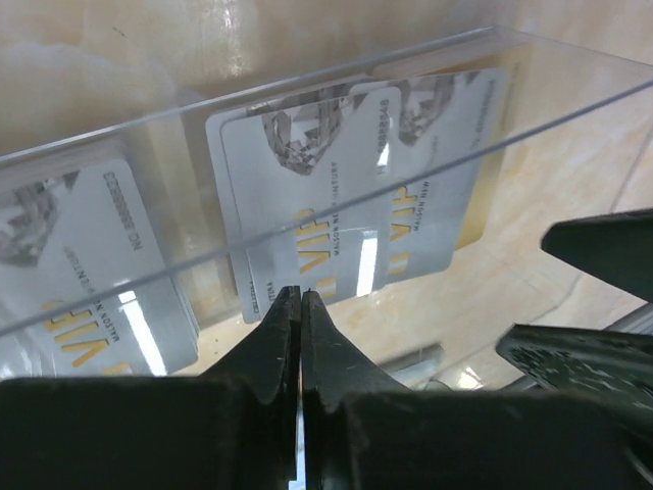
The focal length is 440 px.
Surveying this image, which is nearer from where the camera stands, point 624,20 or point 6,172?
point 6,172

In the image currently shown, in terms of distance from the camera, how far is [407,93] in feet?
0.442

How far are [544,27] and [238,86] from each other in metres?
0.129

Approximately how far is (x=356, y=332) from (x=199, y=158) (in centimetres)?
14.1

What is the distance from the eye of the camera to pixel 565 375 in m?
0.127

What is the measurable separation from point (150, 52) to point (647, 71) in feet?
0.818

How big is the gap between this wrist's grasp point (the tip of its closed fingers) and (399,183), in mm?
53

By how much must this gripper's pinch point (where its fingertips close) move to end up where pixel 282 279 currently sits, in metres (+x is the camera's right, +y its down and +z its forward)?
(-0.007, -0.007, 0.010)

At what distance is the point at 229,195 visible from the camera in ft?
0.427

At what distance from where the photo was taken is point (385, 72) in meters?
0.139

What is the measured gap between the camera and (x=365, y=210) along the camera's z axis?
0.509ft

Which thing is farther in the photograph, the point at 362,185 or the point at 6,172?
the point at 362,185

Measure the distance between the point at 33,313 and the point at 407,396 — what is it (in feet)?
0.398

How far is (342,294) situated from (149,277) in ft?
0.262

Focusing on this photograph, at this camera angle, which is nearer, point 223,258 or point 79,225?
point 79,225

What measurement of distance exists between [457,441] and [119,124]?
0.115 metres

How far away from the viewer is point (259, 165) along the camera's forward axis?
12.8 centimetres

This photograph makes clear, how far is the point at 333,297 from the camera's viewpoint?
0.181 m

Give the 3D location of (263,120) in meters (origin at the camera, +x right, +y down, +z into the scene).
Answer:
(-0.017, -0.034, 0.121)

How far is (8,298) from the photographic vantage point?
0.112m

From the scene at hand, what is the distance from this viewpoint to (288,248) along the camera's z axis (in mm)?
151

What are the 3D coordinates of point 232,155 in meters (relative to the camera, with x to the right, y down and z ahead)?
(-0.027, -0.025, 0.123)

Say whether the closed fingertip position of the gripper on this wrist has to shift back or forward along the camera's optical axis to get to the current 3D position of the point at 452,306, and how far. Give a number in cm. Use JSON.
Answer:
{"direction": "forward", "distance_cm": 13.1}

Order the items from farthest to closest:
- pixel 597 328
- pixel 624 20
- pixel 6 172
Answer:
pixel 597 328
pixel 624 20
pixel 6 172

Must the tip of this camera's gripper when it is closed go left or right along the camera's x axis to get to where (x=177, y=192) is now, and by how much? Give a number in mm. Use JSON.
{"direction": "left", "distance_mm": 37}

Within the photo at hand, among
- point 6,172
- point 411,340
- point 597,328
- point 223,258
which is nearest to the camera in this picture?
point 6,172

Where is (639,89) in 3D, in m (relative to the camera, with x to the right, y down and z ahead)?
(0.166, -0.083, 0.242)
